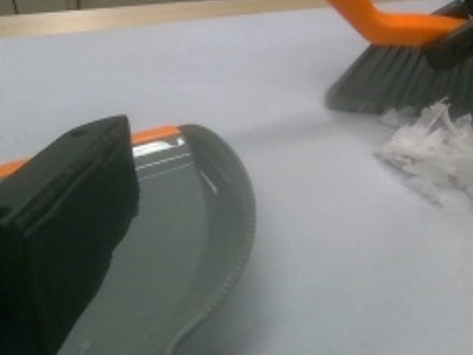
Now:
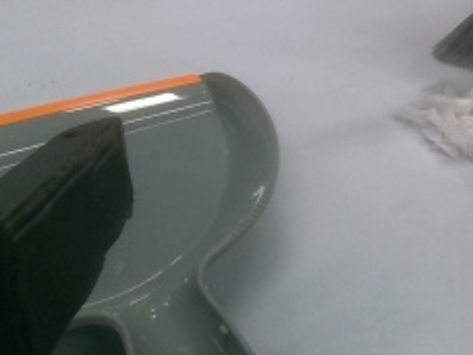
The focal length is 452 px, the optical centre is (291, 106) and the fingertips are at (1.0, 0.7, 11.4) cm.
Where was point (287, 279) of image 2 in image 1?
[266, 349]
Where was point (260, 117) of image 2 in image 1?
[236, 170]
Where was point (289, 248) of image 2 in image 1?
[266, 314]
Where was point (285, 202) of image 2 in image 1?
[262, 260]
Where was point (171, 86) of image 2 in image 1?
[150, 138]
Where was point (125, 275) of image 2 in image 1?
[91, 351]
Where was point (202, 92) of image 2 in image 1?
[180, 144]
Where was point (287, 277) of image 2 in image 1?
[266, 346]
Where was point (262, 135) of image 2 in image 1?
[239, 191]
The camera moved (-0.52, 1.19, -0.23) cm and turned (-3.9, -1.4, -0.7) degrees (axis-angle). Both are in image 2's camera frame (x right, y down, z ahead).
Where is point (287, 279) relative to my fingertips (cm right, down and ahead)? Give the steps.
Match in image 1: (266, 349)
Lens distortion: small
Without the rotation = (266, 349) rotated by (3.9, 1.4, 0.7) degrees = (275, 310)
Shift in y = 310 - 279 = 31 px
Pixels from centre = 310 - 106 = 204 px
Depth = (focal length * move down - pixels from centre * move ahead) / shift = (452 * 1.19 - 204 * (-0.23)) / 31 = (537.88 - (-46.92)) / 31 = 584.8 / 31 = 18.9 cm
Right of the camera = (x - centre x) * depth / focal length = (287 - 291) * 18.9 / 452 = -0.2 cm
Down from the camera = (y - centre y) * depth / focal length = (279 - 106) * 18.9 / 452 = 7.2 cm
Offset = (right, down, depth) - fingertips = (-0.2, 7.2, 18.9) - (1.0, 0.7, 11.4) = (-1.2, 6.5, 7.5) cm
Between the fingers? no
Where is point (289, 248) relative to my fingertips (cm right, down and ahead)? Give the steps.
Match in image 1: (266, 314)
Lens distortion: small
Without the rotation = (266, 314) rotated by (3.9, 1.4, 0.7) degrees = (275, 277)
Shift in y = 277 - 248 = 29 px
Pixels from centre = 277 - 106 = 171 px
Depth = (focal length * move down - pixels from centre * move ahead) / shift = (452 * 1.19 - 171 * (-0.23)) / 29 = (537.88 - (-39.33)) / 29 = 577.21 / 29 = 19.9 cm
Right of the camera = (x - centre x) * depth / focal length = (289 - 291) * 19.9 / 452 = -0.1 cm
Down from the camera = (y - centre y) * depth / focal length = (248 - 106) * 19.9 / 452 = 6.3 cm
Offset = (right, down, depth) - fingertips = (-0.1, 6.3, 19.9) - (1.0, 0.7, 11.4) = (-1.1, 5.6, 8.5) cm
Between the fingers? no
